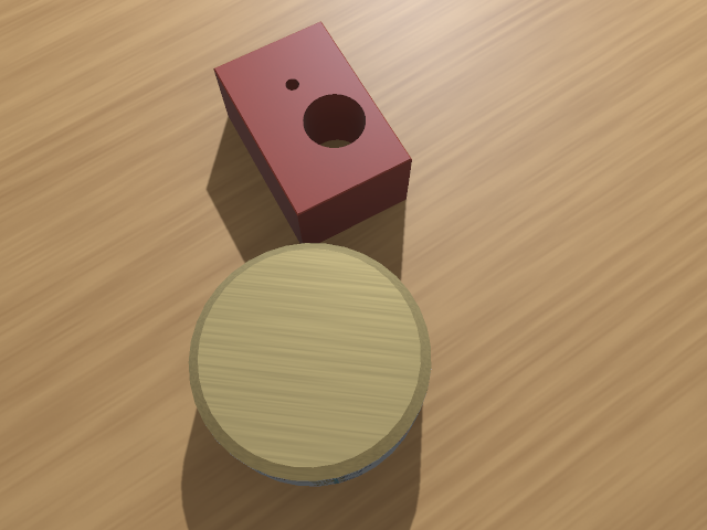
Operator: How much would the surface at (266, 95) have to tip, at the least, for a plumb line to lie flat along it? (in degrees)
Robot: 90
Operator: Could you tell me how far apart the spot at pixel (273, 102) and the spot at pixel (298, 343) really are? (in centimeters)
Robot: 10.0
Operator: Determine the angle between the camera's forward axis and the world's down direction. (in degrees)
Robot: 21
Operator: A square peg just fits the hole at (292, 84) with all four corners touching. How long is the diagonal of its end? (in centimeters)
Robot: 0.6
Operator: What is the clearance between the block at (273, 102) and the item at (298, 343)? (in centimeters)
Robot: 1.0
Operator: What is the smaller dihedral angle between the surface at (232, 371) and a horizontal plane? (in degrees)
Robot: 0
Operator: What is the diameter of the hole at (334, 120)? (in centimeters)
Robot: 2.5
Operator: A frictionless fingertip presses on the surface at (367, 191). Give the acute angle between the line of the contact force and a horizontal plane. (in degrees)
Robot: 0
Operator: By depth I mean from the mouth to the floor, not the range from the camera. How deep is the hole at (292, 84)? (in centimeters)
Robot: 0.6
